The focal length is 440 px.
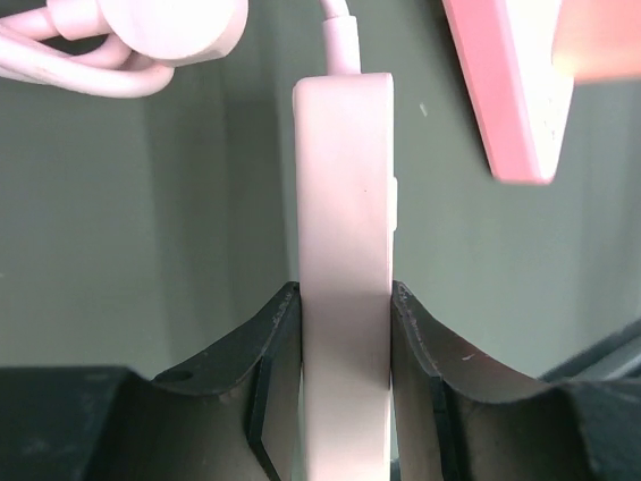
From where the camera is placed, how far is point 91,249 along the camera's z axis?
6.08 inches

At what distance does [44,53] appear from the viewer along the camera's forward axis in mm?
91

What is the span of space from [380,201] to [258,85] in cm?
8.9

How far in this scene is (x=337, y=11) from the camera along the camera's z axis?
0.402 feet

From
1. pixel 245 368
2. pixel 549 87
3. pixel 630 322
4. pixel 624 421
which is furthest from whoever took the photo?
pixel 630 322

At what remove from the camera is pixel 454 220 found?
0.251 metres

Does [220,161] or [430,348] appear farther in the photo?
[220,161]

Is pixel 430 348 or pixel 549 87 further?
pixel 549 87

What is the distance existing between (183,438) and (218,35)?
3.16 inches

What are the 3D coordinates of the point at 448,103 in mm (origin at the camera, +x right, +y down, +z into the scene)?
(70, -75, 237)

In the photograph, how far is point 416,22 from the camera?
0.717 ft

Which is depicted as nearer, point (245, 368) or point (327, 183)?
point (245, 368)

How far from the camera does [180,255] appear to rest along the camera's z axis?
0.562 ft

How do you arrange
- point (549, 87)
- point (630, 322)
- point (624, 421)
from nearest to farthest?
point (624, 421) → point (549, 87) → point (630, 322)

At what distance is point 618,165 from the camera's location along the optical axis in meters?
0.352

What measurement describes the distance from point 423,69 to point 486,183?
0.080m

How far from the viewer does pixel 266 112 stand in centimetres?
18.2

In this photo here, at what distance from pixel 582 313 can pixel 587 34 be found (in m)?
0.228

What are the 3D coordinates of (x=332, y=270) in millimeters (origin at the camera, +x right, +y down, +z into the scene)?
(4, 8, 124)

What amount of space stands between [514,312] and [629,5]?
18.8 centimetres

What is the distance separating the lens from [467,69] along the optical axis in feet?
0.711

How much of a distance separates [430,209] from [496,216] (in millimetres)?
59

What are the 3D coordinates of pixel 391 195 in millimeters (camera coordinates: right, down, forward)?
(20, -12, 120)
